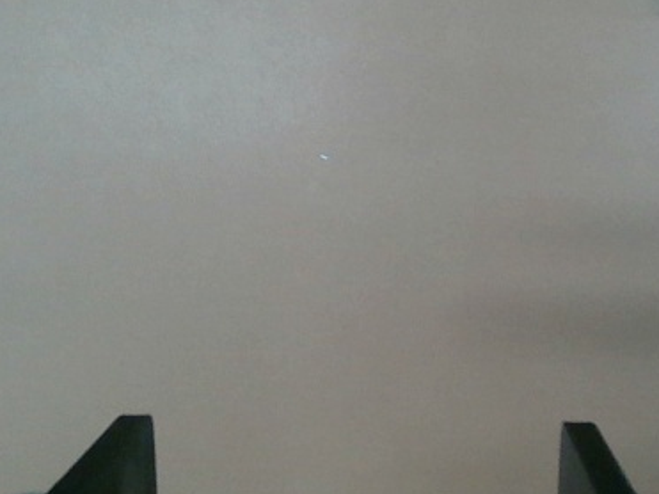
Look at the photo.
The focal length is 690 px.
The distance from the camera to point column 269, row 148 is 625 mm.
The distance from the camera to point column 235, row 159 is 631 mm.
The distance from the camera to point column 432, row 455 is 655 mm.
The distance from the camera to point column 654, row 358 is 615 mm.
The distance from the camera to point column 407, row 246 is 625 mm.
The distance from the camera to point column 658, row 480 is 634 mm.
